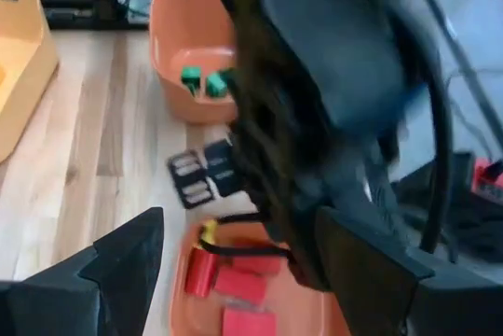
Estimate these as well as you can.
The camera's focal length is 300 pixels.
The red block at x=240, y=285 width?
30 mm.
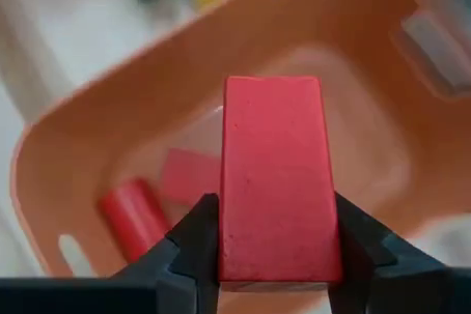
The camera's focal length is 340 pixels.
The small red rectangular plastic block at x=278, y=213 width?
28 mm.
